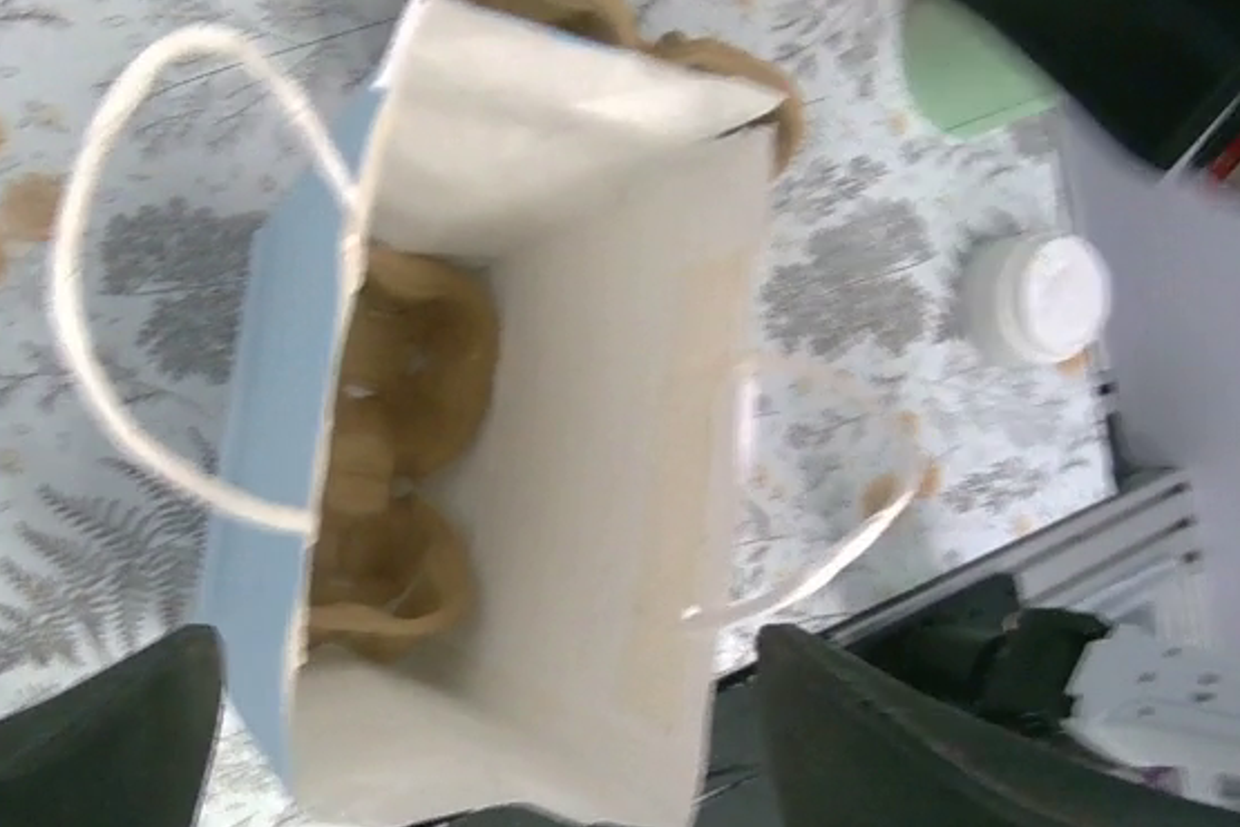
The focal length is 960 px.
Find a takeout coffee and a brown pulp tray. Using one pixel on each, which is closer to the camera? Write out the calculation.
Takeout coffee: pixel (1042, 296), depth ≈ 63.7 cm
Brown pulp tray: pixel (401, 459), depth ≈ 48.2 cm
Comparison: 48.2 < 63.7
Closer to the camera: brown pulp tray
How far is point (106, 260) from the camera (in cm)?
45.2
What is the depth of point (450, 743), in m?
0.30
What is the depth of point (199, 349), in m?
0.47
